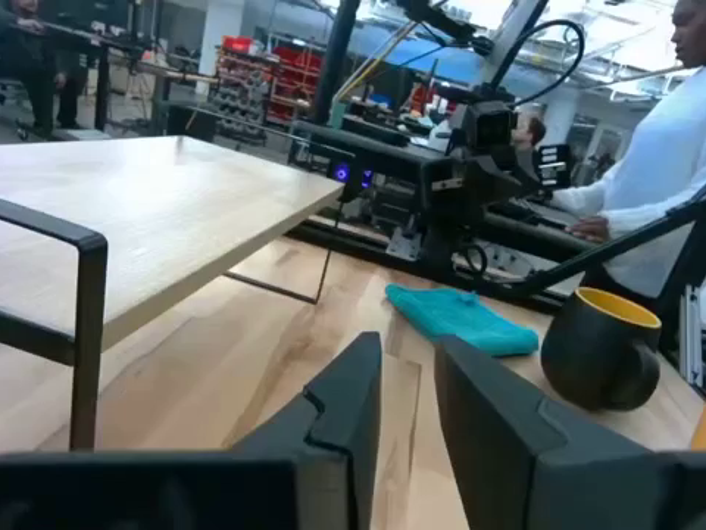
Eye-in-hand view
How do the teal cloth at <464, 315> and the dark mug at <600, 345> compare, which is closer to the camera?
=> dark mug
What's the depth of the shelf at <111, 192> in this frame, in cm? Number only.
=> 31.0
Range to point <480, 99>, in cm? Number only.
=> 60.3
